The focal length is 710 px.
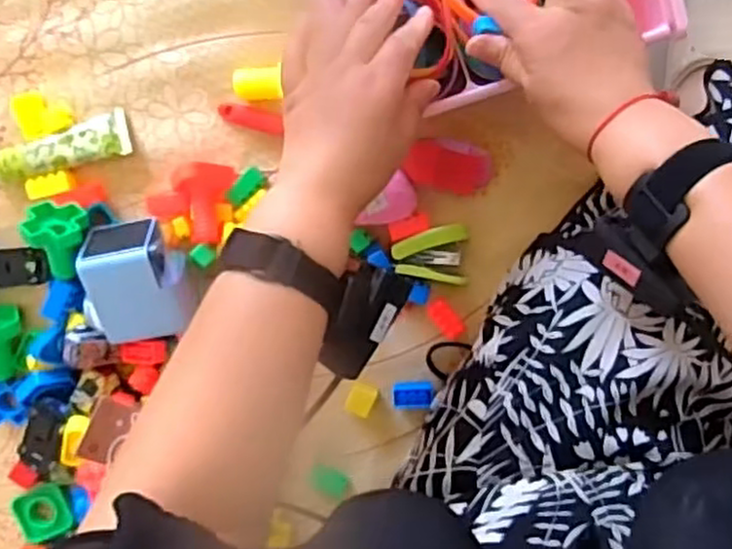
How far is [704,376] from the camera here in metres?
0.433

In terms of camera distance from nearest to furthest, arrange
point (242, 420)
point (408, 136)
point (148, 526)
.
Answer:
point (148, 526) → point (242, 420) → point (408, 136)

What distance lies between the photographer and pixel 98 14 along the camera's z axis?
56.6 cm

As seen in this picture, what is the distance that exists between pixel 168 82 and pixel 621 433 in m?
0.423

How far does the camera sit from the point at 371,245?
0.565 m

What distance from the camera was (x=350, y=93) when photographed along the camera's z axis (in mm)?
424

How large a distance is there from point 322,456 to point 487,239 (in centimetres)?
22.4

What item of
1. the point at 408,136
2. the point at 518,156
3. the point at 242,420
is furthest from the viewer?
the point at 518,156

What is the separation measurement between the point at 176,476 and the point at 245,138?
0.311 meters

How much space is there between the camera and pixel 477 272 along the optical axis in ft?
1.867

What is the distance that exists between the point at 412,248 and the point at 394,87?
0.513 ft

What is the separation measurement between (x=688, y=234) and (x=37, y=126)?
479 millimetres

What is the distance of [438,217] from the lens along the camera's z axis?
22.40 inches

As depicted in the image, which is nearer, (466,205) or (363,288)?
(363,288)

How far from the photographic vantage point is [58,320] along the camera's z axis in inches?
23.10

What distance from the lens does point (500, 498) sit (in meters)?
0.425

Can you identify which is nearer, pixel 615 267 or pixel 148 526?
pixel 148 526

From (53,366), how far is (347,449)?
24.0 cm

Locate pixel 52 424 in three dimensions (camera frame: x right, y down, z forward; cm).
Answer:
(-24.1, 11.7, 58.8)

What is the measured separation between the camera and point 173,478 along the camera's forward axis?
338 mm

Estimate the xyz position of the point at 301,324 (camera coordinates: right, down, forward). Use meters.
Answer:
(-0.033, 0.027, 0.394)

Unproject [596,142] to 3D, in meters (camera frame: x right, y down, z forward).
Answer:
(0.133, -0.076, 0.398)

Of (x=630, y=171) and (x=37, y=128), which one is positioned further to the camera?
(x=37, y=128)
